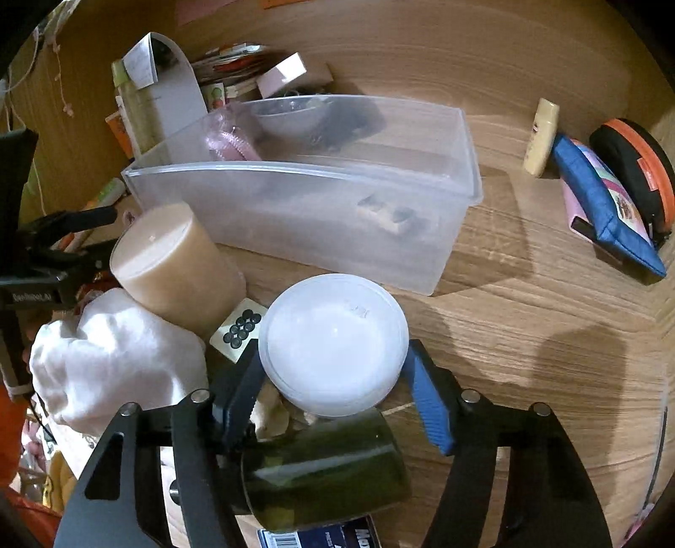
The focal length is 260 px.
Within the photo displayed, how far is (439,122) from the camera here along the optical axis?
0.610 feet

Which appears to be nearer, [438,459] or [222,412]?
[222,412]

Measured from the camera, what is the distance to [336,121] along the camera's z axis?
0.746ft

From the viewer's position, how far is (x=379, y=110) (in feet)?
0.656

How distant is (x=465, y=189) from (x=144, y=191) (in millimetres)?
223

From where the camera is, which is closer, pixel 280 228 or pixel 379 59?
pixel 280 228

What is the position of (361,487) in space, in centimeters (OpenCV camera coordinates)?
(0.9, 6.5, 6.3)

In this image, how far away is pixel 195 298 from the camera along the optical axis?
11.4cm

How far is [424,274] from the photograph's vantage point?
0.438ft

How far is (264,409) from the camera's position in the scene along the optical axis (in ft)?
0.340

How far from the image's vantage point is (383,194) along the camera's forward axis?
3.98 inches

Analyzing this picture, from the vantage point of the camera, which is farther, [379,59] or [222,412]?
[379,59]

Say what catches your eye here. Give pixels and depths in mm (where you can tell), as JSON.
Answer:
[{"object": "small dotted card", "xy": [238, 329], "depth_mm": 125}, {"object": "dark green bottle", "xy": [325, 468], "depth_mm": 67}, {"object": "beige candle jar", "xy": [177, 266], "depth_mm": 99}, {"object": "round white lidded tub", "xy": [333, 342], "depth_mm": 107}, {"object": "white cloth", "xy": [114, 363]}]

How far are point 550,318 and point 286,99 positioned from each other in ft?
0.987

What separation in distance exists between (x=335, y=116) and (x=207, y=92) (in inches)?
7.00

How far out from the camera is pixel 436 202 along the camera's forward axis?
0.309 ft

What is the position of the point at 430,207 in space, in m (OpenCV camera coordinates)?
(0.039, -0.029, 0.097)

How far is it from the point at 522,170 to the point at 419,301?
259 millimetres
